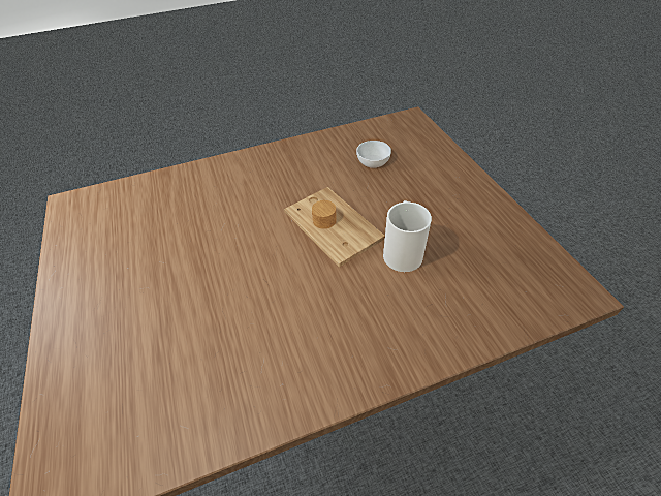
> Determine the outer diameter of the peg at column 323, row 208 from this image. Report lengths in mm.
50
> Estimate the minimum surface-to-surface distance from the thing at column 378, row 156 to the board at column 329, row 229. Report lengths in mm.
112
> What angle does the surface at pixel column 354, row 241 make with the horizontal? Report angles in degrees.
0
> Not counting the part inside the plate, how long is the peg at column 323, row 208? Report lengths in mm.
35
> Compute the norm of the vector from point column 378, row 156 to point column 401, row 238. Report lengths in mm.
372
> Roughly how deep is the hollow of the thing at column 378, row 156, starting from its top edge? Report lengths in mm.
32
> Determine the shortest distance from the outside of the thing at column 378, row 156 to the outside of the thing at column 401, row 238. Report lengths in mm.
196
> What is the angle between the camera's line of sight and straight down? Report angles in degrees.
41
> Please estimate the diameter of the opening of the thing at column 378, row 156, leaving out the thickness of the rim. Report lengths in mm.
79
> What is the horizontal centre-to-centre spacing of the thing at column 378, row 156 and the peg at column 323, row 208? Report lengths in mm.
243
